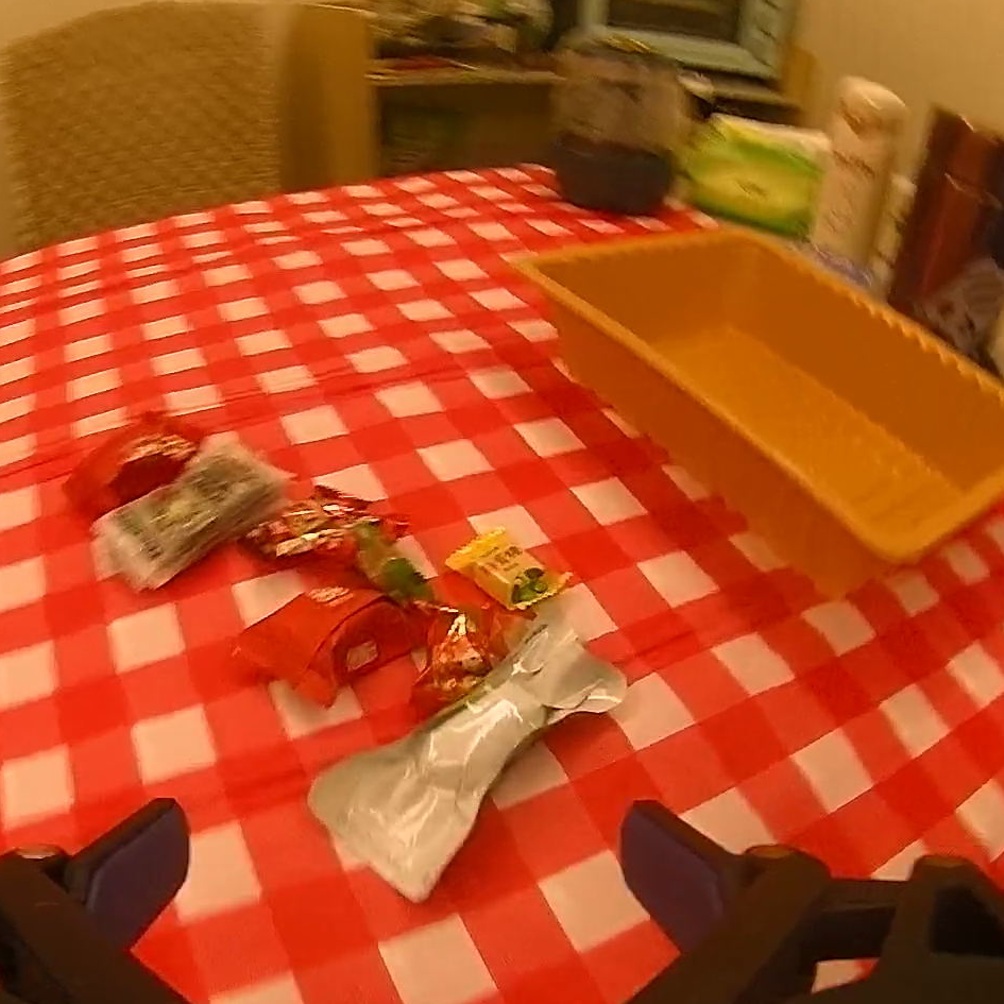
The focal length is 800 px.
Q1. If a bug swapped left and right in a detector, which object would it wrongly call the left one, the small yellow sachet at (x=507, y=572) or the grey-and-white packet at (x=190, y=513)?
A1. The small yellow sachet

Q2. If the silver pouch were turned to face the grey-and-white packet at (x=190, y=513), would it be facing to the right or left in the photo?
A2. Left

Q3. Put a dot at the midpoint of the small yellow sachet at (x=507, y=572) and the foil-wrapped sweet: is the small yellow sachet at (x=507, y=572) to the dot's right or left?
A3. Right

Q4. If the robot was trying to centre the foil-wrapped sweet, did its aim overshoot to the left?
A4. No

